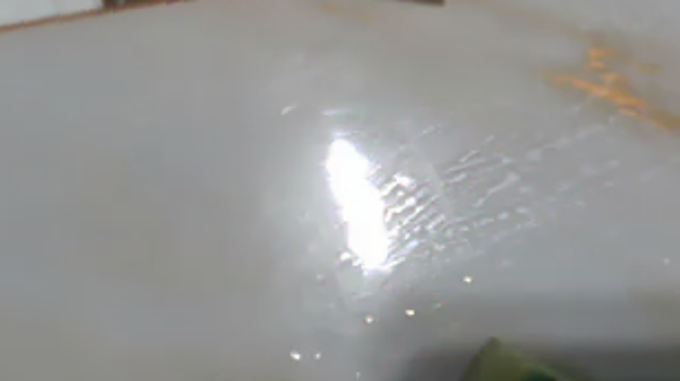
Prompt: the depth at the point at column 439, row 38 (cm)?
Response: It's about 22.0cm away.

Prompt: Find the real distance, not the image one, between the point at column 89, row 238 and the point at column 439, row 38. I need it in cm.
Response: They're about 8.7cm apart.

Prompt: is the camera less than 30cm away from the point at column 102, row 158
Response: Yes

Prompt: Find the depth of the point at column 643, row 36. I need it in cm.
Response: Roughly 21.6cm.

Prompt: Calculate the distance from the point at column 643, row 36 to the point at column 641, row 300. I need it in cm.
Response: Somewhere around 5.8cm.

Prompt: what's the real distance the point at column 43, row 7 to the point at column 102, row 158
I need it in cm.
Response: Looks like 3.5cm.

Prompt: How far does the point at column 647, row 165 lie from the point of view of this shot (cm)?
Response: Roughly 21.3cm from the viewpoint.

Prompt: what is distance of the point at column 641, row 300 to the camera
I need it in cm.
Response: It's 21.0cm away.

